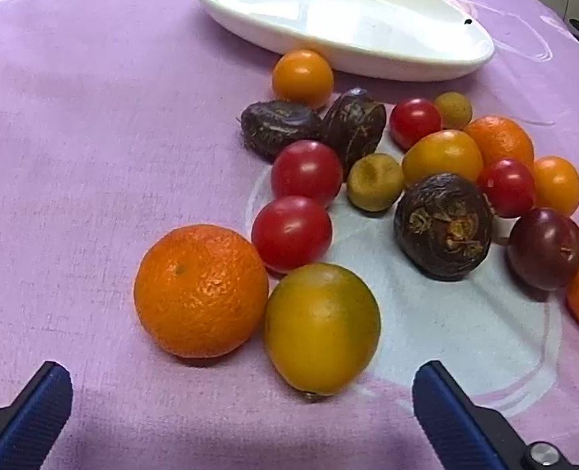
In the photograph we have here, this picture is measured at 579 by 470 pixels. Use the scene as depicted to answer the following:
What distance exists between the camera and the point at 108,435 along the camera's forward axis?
0.372ft

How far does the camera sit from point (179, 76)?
0.797ft

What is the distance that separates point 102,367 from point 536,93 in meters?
0.401

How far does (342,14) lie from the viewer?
0.337 metres

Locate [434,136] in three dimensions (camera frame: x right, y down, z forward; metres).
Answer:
(0.071, -0.048, 0.191)

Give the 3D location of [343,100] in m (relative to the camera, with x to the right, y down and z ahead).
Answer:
(0.025, -0.061, 0.184)

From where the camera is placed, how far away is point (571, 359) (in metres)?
0.158

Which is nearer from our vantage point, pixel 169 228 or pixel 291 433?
pixel 291 433

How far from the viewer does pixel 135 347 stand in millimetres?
135

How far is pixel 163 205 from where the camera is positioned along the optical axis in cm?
17.7

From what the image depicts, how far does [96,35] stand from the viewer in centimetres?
27.0

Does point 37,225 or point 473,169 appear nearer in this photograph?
point 37,225

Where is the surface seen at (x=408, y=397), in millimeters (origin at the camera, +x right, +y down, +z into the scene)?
(44, 58, 138)

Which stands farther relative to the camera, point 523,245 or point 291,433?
point 523,245

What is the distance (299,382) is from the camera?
121mm

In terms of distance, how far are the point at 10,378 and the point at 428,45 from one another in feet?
1.226

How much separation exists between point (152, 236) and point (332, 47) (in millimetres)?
149

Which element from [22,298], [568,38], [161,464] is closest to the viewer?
[161,464]

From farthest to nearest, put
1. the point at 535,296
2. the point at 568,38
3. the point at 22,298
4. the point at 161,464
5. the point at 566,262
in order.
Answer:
the point at 568,38 > the point at 535,296 > the point at 566,262 > the point at 22,298 > the point at 161,464

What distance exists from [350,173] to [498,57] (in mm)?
295

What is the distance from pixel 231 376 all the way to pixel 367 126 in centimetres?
12.1

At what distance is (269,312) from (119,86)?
182 millimetres

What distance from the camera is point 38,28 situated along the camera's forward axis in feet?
0.893
